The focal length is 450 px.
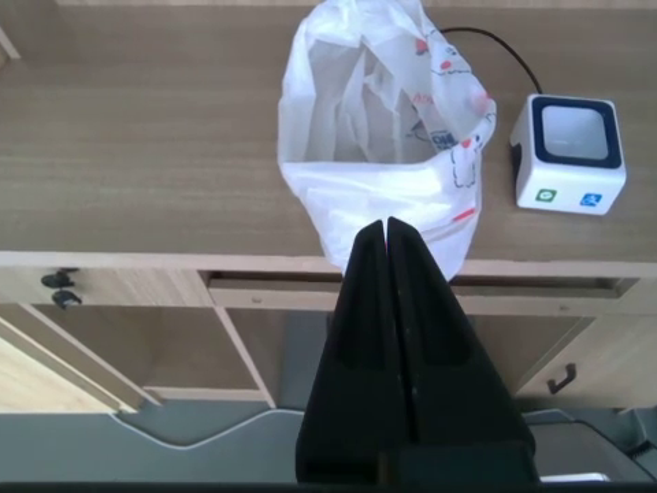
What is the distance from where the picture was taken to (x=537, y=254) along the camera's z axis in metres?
0.448

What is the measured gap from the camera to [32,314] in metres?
0.660

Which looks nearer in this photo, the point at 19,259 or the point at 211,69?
the point at 19,259

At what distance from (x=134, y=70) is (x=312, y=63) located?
259mm

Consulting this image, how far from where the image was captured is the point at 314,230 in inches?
18.54

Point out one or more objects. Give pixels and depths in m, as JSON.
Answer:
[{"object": "drawer fronts", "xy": [107, 293], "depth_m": 0.556}]

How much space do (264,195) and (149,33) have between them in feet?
1.266

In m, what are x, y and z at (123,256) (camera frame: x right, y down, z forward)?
(-0.210, 0.010, 0.463)

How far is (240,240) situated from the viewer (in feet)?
1.527

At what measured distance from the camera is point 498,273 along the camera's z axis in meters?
0.462

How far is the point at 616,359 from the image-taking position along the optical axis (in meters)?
0.701

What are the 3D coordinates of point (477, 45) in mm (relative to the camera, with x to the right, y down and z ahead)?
(218, -295, 653)

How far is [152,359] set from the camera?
1.015 metres

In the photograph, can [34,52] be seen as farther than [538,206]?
Yes

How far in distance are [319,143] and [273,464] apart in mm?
793

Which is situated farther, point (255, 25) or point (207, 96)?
point (255, 25)

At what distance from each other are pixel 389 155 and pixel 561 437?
2.855 ft

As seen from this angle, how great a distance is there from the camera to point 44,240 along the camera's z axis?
18.48 inches
